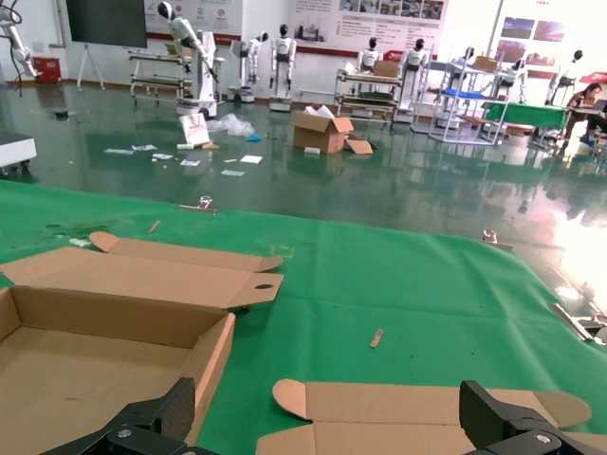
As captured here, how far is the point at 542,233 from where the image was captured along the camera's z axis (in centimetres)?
279.7

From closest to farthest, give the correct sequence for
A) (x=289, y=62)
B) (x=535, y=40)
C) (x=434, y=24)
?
(x=535, y=40) < (x=434, y=24) < (x=289, y=62)

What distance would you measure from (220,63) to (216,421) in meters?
6.284

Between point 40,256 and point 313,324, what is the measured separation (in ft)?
1.193

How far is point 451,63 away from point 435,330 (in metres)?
5.680

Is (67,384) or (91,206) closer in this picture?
(67,384)

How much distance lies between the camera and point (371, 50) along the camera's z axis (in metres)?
5.717

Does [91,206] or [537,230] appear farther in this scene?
[537,230]

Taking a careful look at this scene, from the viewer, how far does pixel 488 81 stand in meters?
5.150

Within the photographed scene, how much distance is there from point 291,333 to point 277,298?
7.2 cm

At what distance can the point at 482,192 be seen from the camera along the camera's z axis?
11.561 ft

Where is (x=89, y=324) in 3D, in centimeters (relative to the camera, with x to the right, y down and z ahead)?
(-23.6, 10.3, 40.2)

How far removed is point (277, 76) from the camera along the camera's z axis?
6.087 meters

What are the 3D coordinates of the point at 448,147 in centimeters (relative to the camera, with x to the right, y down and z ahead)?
(193.6, -112.3, 502.7)

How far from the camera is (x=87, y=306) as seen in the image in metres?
0.396

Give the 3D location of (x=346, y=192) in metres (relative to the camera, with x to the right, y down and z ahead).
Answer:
(0.353, -0.319, 3.199)

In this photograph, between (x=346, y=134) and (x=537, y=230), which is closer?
(x=537, y=230)

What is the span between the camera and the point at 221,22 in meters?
5.900

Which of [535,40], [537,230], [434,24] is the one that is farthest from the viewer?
[434,24]

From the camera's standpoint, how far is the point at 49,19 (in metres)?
5.488

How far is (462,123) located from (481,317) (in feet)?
18.893

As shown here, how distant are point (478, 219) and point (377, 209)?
0.808 metres

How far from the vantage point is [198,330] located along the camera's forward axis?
393 mm
